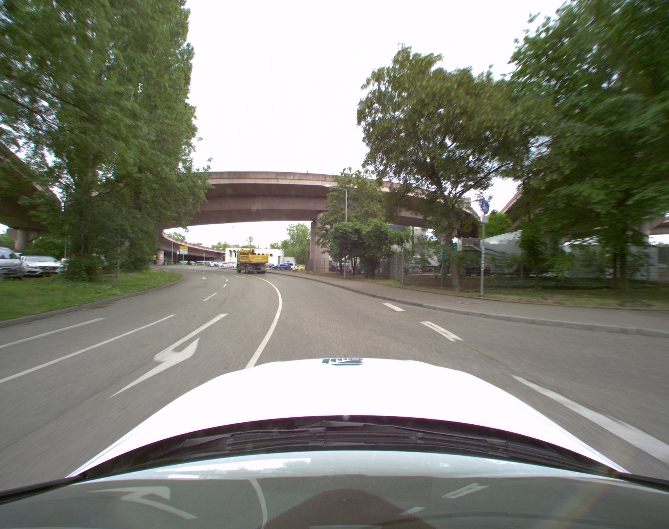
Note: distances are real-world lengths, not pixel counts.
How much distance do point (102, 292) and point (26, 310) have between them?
521 cm

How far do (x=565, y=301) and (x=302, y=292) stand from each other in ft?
36.2

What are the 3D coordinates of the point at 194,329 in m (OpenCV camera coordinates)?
(-3.55, 1.60, 6.15)

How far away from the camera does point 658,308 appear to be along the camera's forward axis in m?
7.43

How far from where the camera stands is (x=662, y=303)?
8.39 meters

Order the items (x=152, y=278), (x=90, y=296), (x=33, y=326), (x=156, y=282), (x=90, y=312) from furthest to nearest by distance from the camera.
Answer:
(x=152, y=278)
(x=156, y=282)
(x=90, y=296)
(x=90, y=312)
(x=33, y=326)

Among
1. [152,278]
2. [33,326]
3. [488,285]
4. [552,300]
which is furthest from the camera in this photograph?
[152,278]

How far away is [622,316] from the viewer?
21.1 feet

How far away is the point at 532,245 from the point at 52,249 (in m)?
53.8

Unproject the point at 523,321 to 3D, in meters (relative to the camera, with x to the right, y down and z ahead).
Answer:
(4.66, 1.45, 6.34)

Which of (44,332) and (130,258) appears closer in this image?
(44,332)

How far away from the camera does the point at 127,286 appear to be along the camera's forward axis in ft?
47.4

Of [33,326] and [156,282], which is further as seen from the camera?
[156,282]

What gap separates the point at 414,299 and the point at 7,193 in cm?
1465

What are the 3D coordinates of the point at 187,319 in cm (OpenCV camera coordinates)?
(-439, 161, 724)

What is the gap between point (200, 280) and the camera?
967 inches

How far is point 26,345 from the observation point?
196 inches

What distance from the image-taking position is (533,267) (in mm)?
14653

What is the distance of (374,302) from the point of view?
9.75 meters

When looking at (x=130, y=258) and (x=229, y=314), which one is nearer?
(x=229, y=314)

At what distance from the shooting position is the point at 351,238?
2054 cm

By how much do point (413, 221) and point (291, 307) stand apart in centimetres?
4385

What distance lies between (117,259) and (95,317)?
906cm
